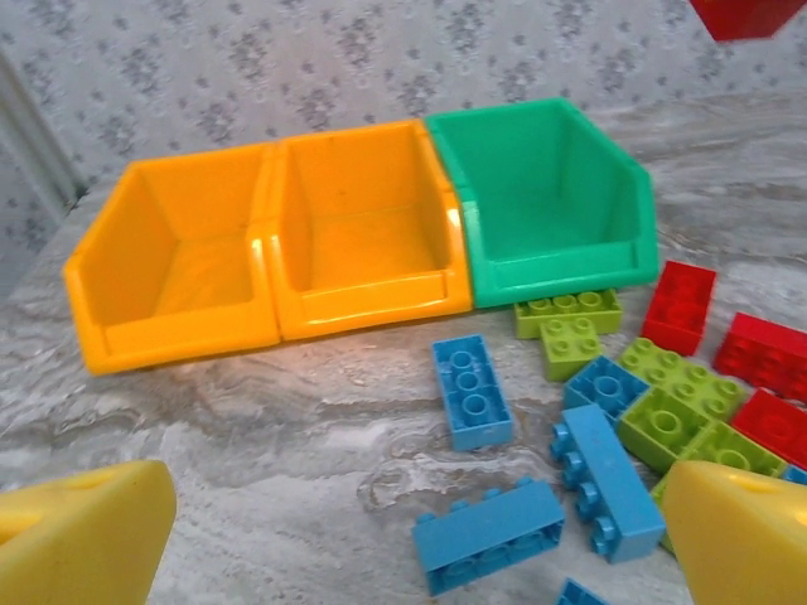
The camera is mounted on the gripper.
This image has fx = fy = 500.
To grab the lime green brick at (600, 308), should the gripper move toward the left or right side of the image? Right
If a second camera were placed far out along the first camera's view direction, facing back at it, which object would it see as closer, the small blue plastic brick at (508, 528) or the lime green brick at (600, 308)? The lime green brick
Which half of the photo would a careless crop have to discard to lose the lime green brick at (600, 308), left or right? Right
